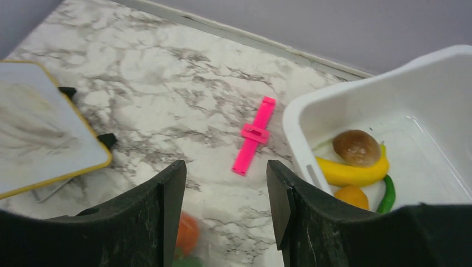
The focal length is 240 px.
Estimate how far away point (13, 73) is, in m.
0.442
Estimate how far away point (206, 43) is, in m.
0.540
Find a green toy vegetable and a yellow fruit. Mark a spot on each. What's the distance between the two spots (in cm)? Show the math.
Green toy vegetable: pixel (386, 205), depth ≈ 37.3 cm
Yellow fruit: pixel (349, 194), depth ≈ 35.7 cm
Difference across the image ≈ 6.8 cm
Depth difference = 37.3 − 35.7 = 1.6 cm
Distance = √(difference across the image² + depth difference²) = √(6.8² + 1.6²) = 7.0 cm
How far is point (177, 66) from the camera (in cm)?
51.8
